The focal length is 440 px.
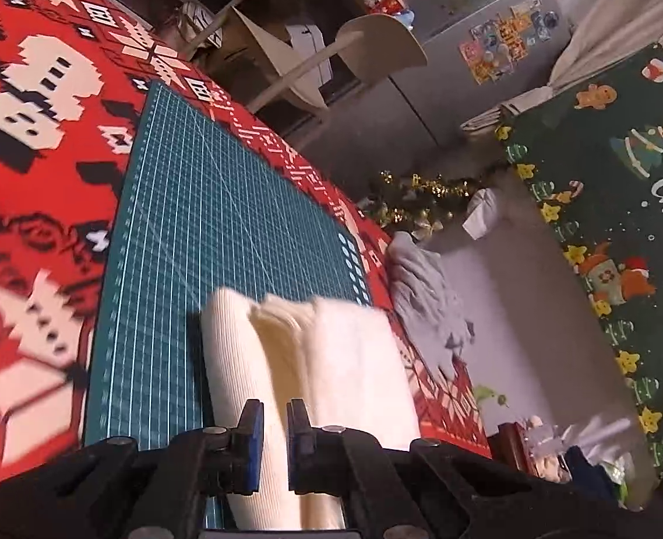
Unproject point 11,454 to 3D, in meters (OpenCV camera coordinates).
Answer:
(-0.106, 0.060, 0.106)

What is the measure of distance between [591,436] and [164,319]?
4.022ft

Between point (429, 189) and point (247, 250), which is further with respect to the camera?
point (429, 189)

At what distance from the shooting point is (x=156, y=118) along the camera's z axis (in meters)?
0.292

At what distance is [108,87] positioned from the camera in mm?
260

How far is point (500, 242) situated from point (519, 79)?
714 millimetres

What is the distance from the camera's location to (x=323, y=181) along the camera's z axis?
0.559 metres

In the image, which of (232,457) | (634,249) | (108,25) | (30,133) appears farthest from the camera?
(634,249)

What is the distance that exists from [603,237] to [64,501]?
4.741 ft

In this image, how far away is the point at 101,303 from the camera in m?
0.173

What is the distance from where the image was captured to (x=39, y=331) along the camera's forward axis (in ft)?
0.462

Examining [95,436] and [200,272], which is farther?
[200,272]

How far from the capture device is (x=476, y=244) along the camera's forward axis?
5.313ft

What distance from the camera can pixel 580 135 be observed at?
132.8cm

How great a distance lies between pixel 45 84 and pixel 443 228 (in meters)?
1.655

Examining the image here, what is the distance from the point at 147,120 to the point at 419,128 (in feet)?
5.307

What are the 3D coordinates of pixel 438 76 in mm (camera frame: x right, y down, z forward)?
(432, -756, 1551)

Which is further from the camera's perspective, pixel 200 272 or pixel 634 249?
pixel 634 249

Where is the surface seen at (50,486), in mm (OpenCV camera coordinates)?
(-51, 39, 60)

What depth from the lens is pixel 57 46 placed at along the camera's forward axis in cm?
23.0

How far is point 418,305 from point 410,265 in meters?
0.063

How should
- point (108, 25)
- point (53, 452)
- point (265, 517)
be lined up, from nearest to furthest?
point (53, 452)
point (265, 517)
point (108, 25)

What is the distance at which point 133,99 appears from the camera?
280 millimetres
